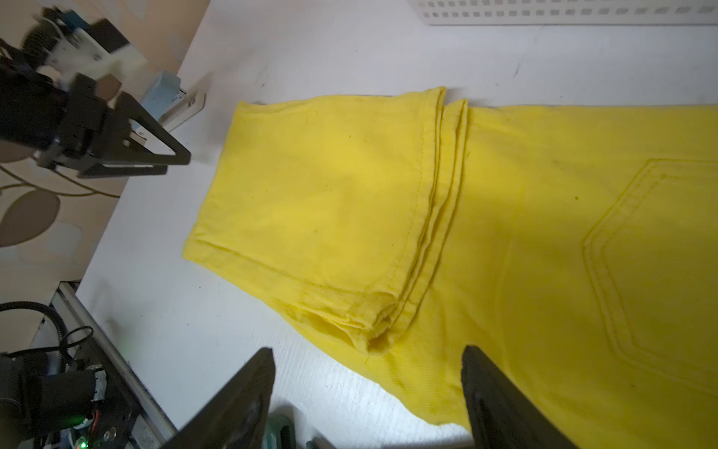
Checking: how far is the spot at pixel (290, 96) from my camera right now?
around 35.1 centimetres
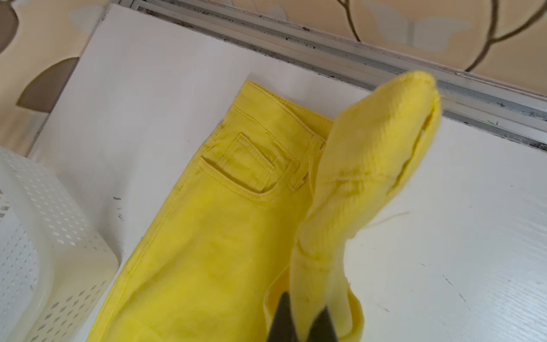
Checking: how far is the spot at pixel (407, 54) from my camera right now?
around 31.4 centimetres
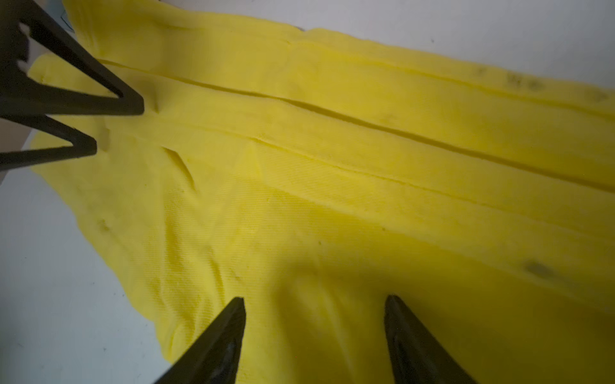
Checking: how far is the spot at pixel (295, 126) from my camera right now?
around 13.1 centimetres
